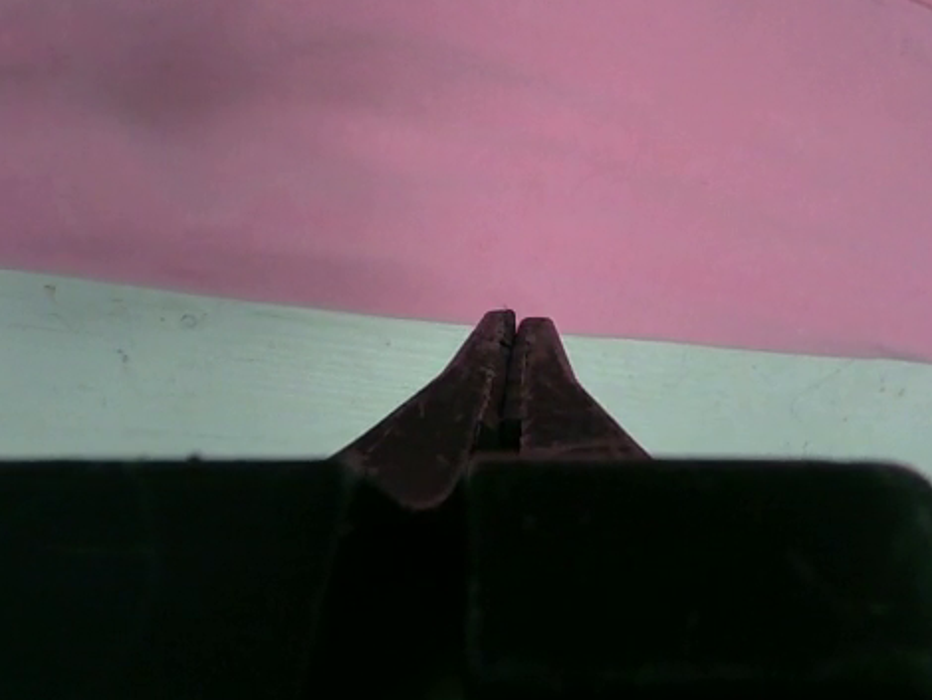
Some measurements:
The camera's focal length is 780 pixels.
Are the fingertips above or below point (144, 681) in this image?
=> above
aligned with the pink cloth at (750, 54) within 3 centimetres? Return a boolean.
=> false
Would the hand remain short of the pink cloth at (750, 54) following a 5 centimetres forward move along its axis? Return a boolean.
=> true
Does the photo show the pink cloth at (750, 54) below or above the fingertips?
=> above
